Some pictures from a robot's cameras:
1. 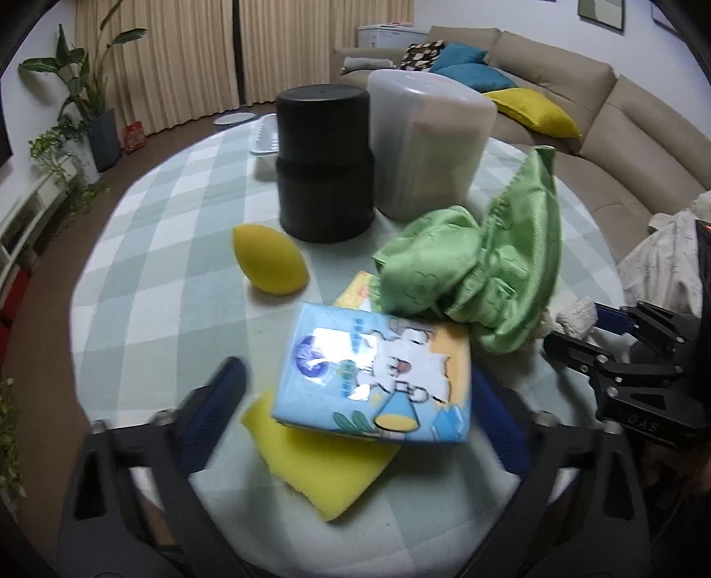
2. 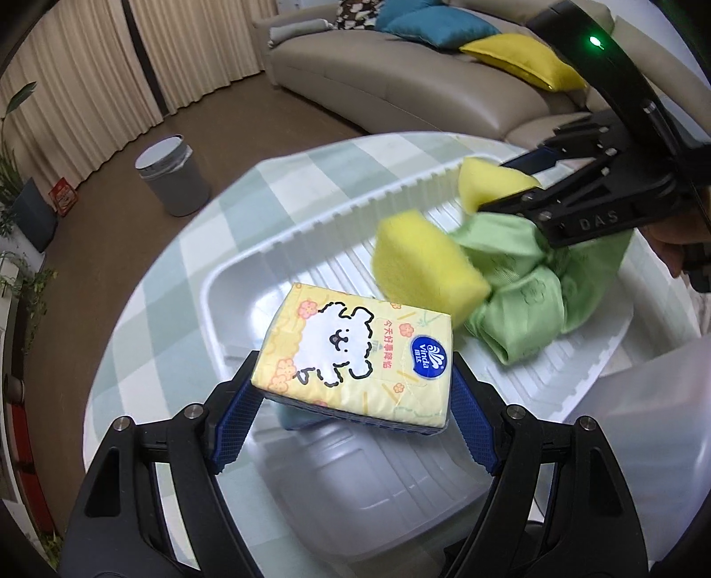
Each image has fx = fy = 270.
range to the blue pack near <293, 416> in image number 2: 12 cm
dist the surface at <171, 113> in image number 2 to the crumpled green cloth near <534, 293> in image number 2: 266 cm
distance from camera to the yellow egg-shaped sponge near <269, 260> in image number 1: 16 cm
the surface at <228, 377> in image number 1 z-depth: 9 cm
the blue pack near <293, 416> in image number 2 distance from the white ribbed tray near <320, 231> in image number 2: 12 cm
